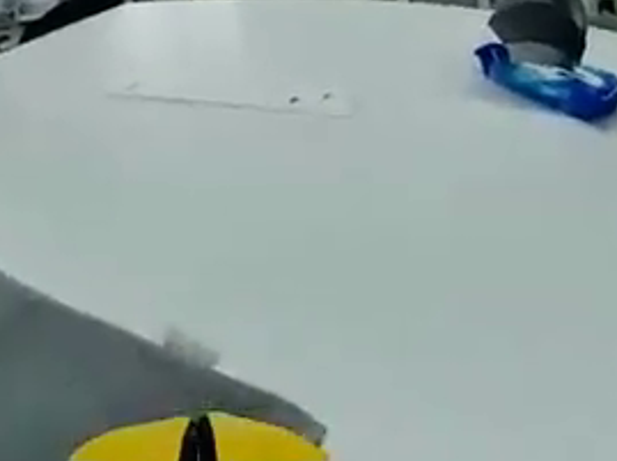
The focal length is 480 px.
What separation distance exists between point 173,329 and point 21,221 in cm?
16.1

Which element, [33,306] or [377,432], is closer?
[377,432]

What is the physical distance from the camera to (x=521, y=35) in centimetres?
43.5

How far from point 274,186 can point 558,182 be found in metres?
0.21

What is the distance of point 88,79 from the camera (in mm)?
554

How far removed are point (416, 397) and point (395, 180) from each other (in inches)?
6.85

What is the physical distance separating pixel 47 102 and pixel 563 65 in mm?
579

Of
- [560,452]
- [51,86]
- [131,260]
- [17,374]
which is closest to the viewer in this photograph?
[560,452]

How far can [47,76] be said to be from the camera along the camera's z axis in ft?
1.92

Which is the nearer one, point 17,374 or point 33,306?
point 17,374

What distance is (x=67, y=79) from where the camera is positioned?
0.57 metres

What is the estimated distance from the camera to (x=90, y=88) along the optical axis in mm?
521

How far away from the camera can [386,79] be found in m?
0.50

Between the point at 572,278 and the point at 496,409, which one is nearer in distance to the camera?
the point at 496,409

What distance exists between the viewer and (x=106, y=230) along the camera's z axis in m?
0.28

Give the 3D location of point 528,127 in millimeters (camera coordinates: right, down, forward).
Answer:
(205, -87, 403)

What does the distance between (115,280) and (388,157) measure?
21.5 cm

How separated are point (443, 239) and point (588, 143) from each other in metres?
0.22

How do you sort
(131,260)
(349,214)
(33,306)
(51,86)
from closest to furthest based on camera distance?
1. (33,306)
2. (131,260)
3. (349,214)
4. (51,86)

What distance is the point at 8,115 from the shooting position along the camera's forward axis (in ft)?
1.54

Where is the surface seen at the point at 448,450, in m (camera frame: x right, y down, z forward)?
(0.059, 0.084, 0.171)

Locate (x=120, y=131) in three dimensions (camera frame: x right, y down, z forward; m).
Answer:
(-0.168, -0.090, 0.410)

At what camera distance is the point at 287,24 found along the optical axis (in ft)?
2.39
